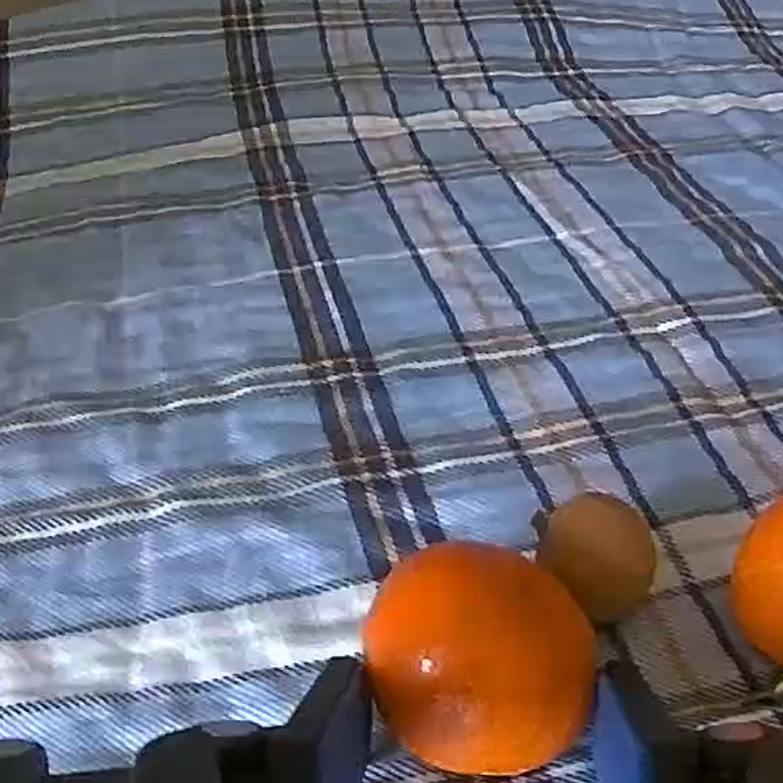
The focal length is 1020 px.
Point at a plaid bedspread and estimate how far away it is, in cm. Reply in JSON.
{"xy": [34, 375], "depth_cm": 25.2}
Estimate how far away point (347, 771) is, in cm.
12.0
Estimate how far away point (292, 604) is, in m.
0.196
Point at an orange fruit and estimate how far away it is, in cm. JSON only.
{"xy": [474, 640], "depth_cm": 14.6}
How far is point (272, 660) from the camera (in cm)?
18.6
